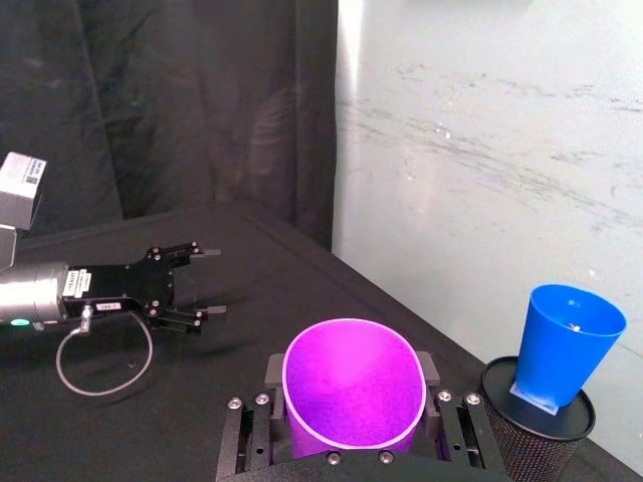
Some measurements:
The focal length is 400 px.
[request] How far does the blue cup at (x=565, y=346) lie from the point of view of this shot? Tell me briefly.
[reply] The camera is separated from the blue cup at (x=565, y=346) by 27.6 cm.
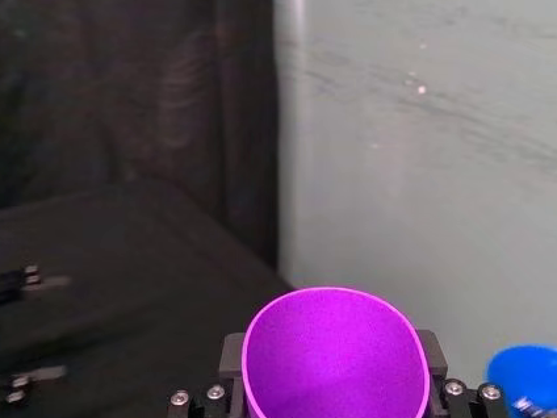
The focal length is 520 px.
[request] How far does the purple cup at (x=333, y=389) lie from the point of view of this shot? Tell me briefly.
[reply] The camera is separated from the purple cup at (x=333, y=389) by 17.3 cm.
